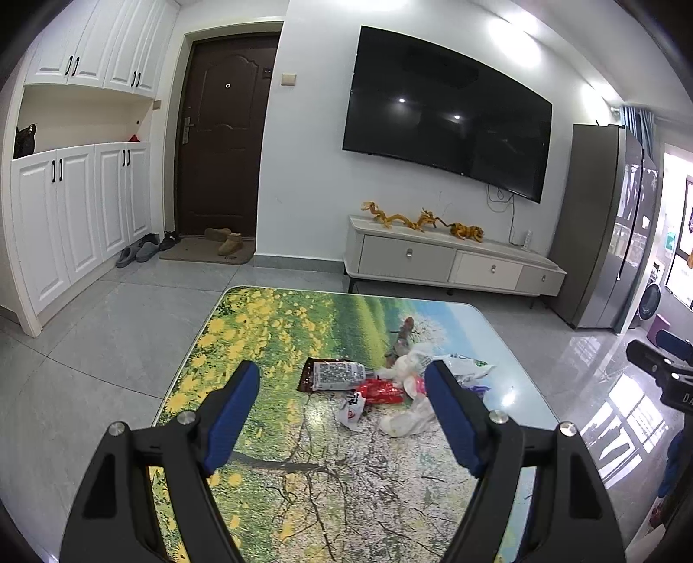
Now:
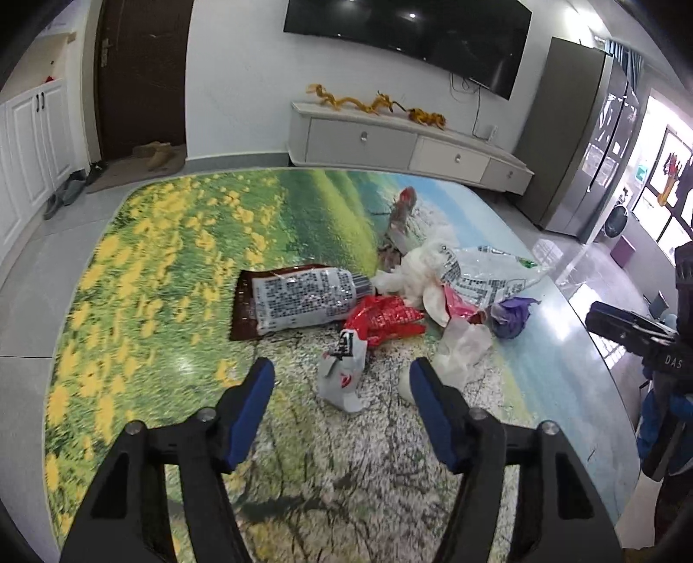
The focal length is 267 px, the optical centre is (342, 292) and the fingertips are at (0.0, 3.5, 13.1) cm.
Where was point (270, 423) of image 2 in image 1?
[310, 430]
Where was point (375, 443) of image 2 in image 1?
[361, 448]
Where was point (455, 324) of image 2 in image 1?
[418, 397]
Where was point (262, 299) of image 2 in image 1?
[317, 372]
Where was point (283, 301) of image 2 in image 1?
[327, 375]
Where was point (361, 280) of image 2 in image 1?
[369, 370]
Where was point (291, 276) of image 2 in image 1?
[332, 363]
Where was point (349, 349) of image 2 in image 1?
[355, 400]
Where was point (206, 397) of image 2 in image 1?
[279, 414]
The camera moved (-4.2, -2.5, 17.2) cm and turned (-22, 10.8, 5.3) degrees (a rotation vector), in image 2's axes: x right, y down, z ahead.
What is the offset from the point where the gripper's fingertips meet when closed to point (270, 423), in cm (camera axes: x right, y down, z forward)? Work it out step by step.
Same point in image 1: (310, 430)
Lens distortion: too large to triangulate
Depth ≈ 13.8 cm
Right of the camera ≈ -4.2 cm
Down from the camera ≈ 7.7 cm
Offset = (right, down, depth) - fingertips = (-4.2, 7.7, 13.8) - (0.0, 3.5, 13.1) = (-4.2, 4.2, 0.7) cm
Between the fingers? no
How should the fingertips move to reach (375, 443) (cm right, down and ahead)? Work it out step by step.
Same point in image 1: (361, 448)
Lens distortion: too large to triangulate
Depth ≈ 14.0 cm
Right of the camera ≈ 1.9 cm
Down from the camera ≈ 9.0 cm
Offset = (right, down, depth) - fingertips = (1.9, 9.0, 14.0) - (0.0, 3.5, 13.1) = (1.9, 5.5, 0.9) cm
Between the fingers? no
